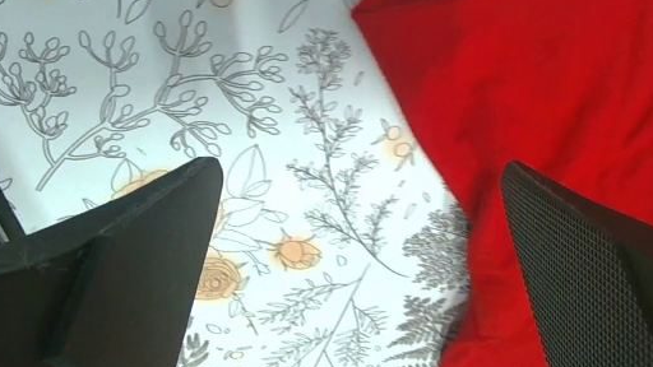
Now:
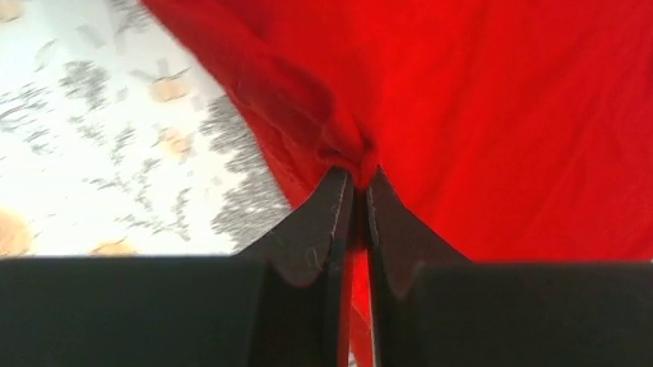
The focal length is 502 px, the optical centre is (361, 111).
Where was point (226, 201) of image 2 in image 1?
[429, 222]
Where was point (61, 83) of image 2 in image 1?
[299, 52]
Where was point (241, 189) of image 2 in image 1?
[449, 212]
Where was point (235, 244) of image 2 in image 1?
[421, 270]
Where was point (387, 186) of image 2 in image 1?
on the gripper
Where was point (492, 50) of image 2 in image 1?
out of view
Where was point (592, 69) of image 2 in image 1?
out of view
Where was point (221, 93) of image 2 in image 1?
hidden
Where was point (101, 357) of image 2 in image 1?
on the gripper
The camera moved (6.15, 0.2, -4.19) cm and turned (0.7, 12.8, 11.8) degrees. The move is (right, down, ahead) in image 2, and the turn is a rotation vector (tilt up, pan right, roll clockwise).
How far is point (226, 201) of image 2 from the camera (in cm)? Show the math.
Match in image 1: (429, 222)
Lens distortion: small
Corrected for the turn = (429, 222) rotated by (-0.7, -12.8, -11.8) degrees = (339, 223)
Shift in x = 339 − 226 = 113 px
Pixels from centre = 339 − 361 = -22 px
Depth = (focal length × move right − pixels from centre × move ahead) ÷ shift = (502 × 6.15 − (-22) × (-4.19)) ÷ 113 = (3087.3 − 92.18) ÷ 113 = 2995.12 ÷ 113 = 26.5 cm
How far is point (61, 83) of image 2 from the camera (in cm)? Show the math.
Match in image 1: (299, 52)
Lens distortion: small
Corrected for the turn = (299, 52) rotated by (-0.7, -12.8, -11.8) degrees = (170, 82)
Shift in x = 170 − 61 = 109 px
Pixels from centre = 170 − 361 = -191 px
Depth = (focal length × move right − pixels from centre × move ahead) ÷ shift = (502 × 6.15 − (-191) × (-4.19)) ÷ 109 = (3087.3 − 800.29) ÷ 109 = 2287.01 ÷ 109 = 21.0 cm
